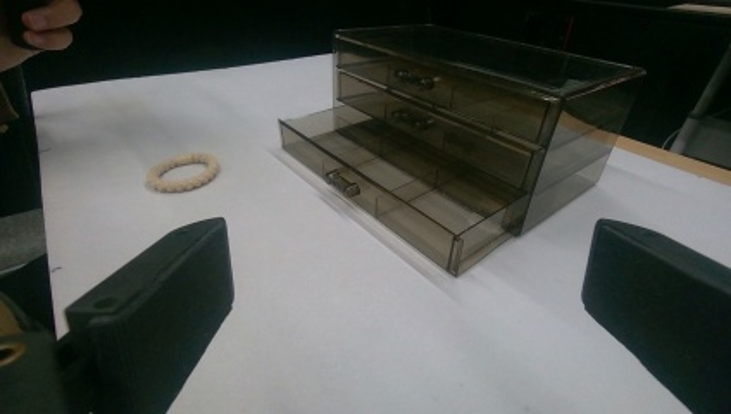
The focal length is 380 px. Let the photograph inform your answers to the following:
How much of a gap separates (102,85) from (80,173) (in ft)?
0.917

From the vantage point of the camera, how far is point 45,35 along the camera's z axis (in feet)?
1.089

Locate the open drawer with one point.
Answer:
(397,188)

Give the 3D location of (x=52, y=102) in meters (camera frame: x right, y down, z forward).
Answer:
(-0.381, -0.127, 0.454)

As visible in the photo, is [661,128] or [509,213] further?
[661,128]

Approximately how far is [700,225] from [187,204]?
40.4 centimetres

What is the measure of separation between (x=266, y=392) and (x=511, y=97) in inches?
8.54

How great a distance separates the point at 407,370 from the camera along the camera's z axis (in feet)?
0.595

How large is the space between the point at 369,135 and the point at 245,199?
0.136 meters

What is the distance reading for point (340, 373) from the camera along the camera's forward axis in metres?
0.179

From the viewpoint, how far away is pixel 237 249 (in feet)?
0.819

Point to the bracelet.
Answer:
(181, 173)

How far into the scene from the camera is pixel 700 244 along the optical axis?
274 mm

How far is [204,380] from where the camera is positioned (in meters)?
0.173

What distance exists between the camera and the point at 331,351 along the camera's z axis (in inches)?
7.42

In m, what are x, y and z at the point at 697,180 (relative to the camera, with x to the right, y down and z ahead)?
(0.323, -0.026, 0.362)

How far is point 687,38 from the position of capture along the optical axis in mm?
1285

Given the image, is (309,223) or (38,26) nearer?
(309,223)

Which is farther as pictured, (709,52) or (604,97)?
(709,52)
